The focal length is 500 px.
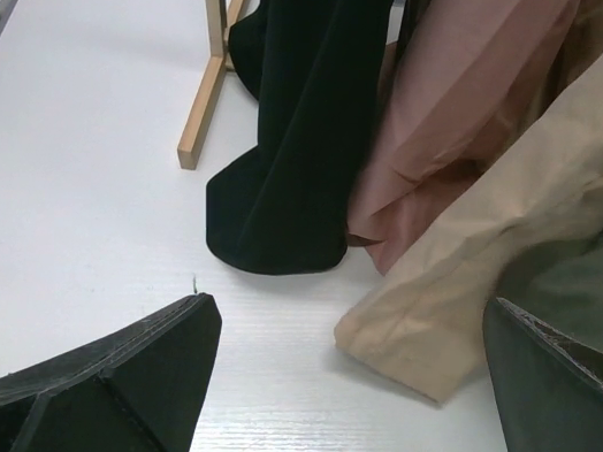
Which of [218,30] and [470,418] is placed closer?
[470,418]

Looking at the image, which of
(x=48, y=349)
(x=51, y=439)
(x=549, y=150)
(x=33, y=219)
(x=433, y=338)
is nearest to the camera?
(x=51, y=439)

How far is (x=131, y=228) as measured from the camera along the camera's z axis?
412 millimetres

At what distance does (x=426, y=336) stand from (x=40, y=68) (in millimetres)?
430

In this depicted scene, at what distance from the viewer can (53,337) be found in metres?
0.360

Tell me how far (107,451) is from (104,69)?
18.96 inches

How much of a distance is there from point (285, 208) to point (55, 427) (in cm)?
25.6

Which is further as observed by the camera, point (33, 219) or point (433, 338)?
point (33, 219)

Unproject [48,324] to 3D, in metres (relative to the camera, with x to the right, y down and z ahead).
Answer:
(-0.173, 0.069, 0.365)

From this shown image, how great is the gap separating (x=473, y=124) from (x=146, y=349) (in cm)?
21.6

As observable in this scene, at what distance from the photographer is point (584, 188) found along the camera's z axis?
210 mm

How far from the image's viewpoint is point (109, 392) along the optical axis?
0.091 meters

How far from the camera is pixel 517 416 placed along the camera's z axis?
0.106m

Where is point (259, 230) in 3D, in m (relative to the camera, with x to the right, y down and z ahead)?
(-0.027, 0.004, 0.345)

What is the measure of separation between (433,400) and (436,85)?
22.3cm

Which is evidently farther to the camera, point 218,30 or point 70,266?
point 218,30

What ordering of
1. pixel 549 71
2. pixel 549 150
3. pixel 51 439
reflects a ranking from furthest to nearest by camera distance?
pixel 549 71 > pixel 549 150 > pixel 51 439

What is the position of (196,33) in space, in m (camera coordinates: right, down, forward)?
(-0.107, -0.200, 0.547)

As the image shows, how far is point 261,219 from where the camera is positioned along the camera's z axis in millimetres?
337

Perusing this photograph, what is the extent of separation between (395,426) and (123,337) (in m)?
0.275

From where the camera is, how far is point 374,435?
13.10 inches

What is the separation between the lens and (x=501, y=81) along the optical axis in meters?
0.238

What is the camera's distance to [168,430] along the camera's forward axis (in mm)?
115
